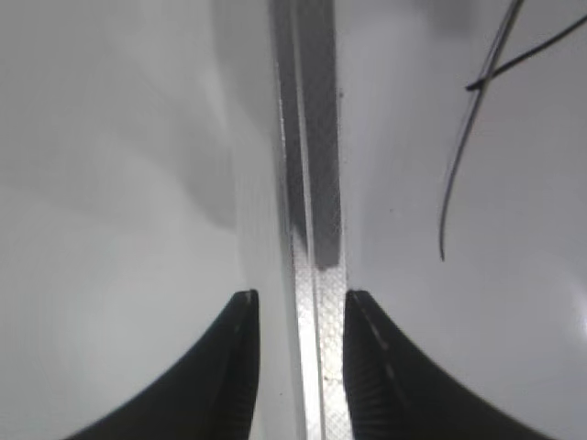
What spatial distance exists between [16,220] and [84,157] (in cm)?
3.4

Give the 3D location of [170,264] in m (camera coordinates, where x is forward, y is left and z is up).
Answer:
(0.157, 0.043, -0.021)

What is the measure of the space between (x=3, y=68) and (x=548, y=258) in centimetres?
19.7

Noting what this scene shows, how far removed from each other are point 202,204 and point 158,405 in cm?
8.8

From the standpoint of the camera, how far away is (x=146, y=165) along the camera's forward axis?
0.145m

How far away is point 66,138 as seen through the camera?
143 mm

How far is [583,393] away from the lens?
19.3 cm

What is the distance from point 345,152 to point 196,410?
4.04 inches

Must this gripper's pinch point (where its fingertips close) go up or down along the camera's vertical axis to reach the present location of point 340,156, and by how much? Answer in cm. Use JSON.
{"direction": "up", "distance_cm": 5.2}

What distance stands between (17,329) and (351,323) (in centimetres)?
13.1

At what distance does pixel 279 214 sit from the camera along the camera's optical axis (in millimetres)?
155

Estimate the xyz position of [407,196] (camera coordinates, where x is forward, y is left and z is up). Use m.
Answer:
(0.160, -0.040, 0.003)

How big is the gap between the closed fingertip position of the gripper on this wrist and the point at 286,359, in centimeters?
6.2

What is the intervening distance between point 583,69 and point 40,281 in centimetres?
19.8

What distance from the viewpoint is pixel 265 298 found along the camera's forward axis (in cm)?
16.5

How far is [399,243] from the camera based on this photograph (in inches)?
6.51

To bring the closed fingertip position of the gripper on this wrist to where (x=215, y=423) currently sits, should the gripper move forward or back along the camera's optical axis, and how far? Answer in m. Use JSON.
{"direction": "back", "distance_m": 0.056}

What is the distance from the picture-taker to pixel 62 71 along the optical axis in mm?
138

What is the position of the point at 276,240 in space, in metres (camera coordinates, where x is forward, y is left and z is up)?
(0.158, 0.006, -0.012)

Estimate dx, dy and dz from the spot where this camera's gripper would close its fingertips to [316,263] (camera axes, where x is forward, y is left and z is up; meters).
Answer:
(0.043, -0.006, 0.014)

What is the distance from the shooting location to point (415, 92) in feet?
0.489

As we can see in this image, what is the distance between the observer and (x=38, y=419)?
18.0cm
